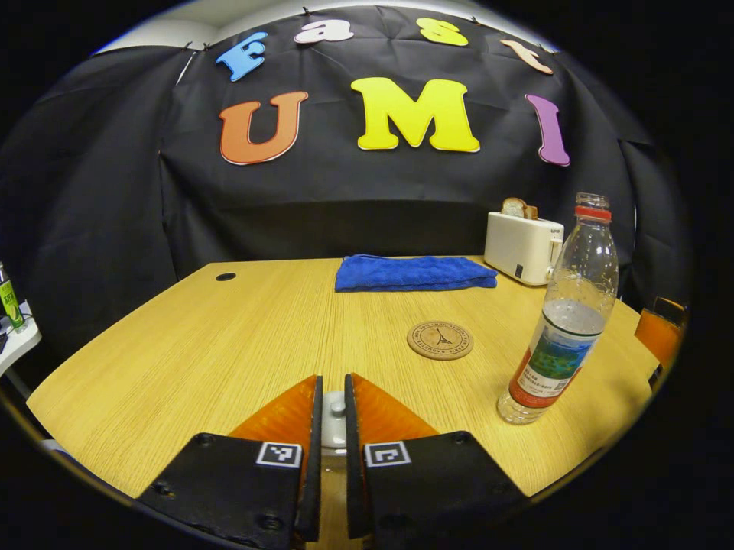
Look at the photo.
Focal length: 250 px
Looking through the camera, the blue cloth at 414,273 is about 18 in away.
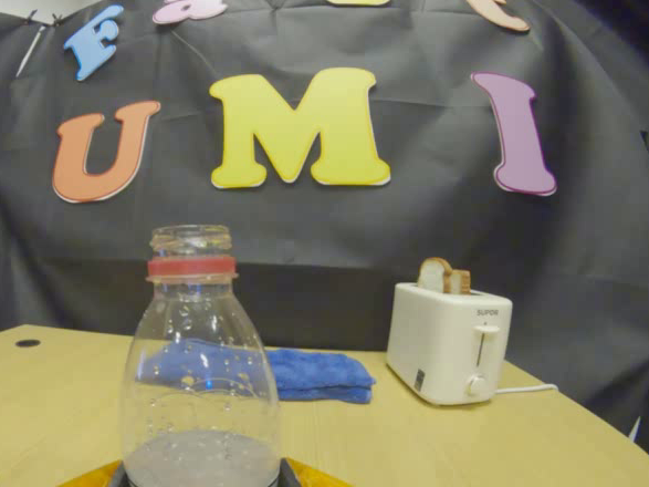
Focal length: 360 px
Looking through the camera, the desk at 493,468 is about 11 in away.
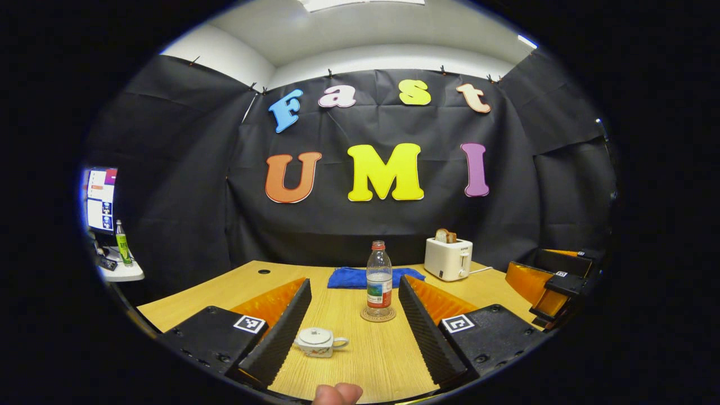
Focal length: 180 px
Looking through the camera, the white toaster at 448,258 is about 20 in away.
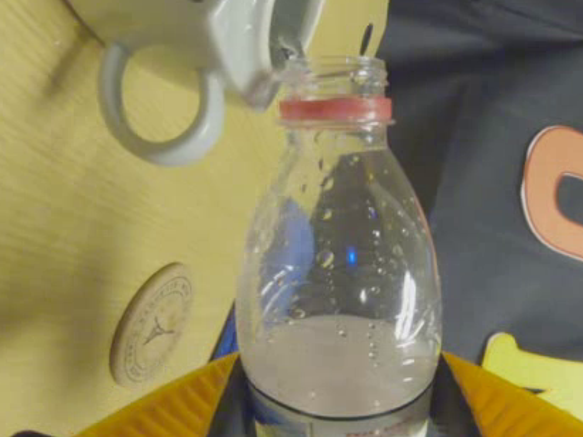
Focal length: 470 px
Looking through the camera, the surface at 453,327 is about 26 in away.
